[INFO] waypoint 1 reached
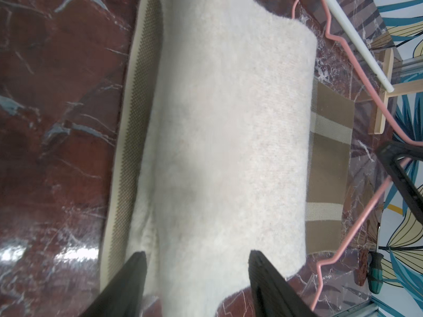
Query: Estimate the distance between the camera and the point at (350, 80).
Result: ~422 mm
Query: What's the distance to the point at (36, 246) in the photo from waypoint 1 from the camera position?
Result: ~125 mm
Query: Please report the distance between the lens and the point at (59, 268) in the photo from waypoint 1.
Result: ~134 mm
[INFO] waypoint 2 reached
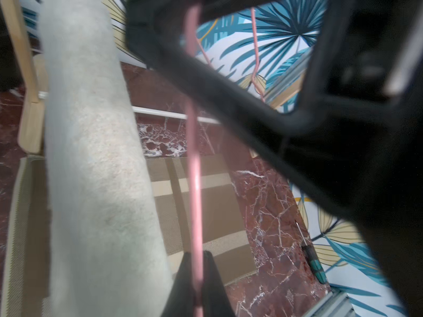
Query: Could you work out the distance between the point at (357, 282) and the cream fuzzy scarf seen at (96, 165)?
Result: ~810 mm
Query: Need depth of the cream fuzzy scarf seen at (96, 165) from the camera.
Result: ~132 mm
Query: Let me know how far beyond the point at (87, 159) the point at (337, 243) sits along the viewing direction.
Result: ~512 mm
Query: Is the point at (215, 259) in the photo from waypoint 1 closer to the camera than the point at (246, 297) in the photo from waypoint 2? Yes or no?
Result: yes
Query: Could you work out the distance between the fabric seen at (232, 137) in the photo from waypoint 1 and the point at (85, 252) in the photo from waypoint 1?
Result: ~158 mm
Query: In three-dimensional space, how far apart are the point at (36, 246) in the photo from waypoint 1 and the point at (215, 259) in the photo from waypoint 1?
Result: ~143 mm
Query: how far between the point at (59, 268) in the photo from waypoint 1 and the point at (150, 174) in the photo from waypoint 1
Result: ~101 mm
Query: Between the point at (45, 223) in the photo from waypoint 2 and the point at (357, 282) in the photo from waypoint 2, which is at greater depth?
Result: the point at (357, 282) in the photo from waypoint 2
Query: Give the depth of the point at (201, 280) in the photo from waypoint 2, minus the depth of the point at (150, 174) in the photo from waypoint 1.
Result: -81 mm
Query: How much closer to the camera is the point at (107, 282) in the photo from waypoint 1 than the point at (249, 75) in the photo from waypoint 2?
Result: 570 mm
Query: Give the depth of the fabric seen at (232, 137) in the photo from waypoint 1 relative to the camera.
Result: ~159 mm
